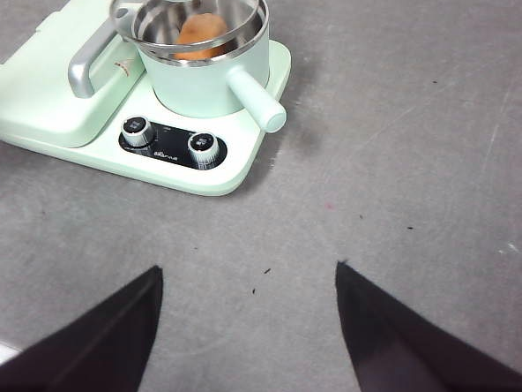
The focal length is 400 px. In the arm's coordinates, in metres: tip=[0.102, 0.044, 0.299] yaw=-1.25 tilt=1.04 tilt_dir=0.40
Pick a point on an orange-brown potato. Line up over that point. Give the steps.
Orange-brown potato: at (205, 26)
Going straight down, the gripper lands: below the picture
Error right in the picture ≈ -0.066 m
Error up in the picture ≈ 0.366 m
Picture right, in the arm's axes = (cos(yaw), sin(yaw)) = (cos(-1.25), sin(-1.25)) = (0.315, -0.949)
Picture up, in the arm's axes = (-sin(yaw), cos(yaw)) = (0.949, 0.315)
Move = error right × picture right + error up × picture up = -0.066 × (0.315, -0.949) + 0.366 × (0.949, 0.315) = (0.327, 0.178) m
Target = tip + move = (0.102, 0.044) + (0.327, 0.178) = (0.429, 0.222) m
Distance to move = √(0.327² + 0.178²) = 0.372 m
Lined up before the move (within 0.02 m)? 0.372 ≥ 0.02, so no
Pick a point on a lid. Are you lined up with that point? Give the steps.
Lid: at (152, 19)
Going straight down, the gripper lands: below the picture
Error right in the picture ≈ -0.133 m
Error up in the picture ≈ 0.397 m
Picture right, in the arm's axes = (cos(yaw), sin(yaw)) = (cos(-1.25), sin(-1.25)) = (0.315, -0.949)
Picture up, in the arm's axes = (-sin(yaw), cos(yaw)) = (0.949, 0.315)
Move = error right × picture right + error up × picture up = -0.133 × (0.315, -0.949) + 0.397 × (0.949, 0.315) = (0.335, 0.251) m
Target = tip + move = (0.102, 0.044) + (0.335, 0.251) = (0.437, 0.295) m
Distance to move = √(0.335² + 0.251²) = 0.419 m
Lined up (within 0.02 m)? 0.419 ≥ 0.02, so no
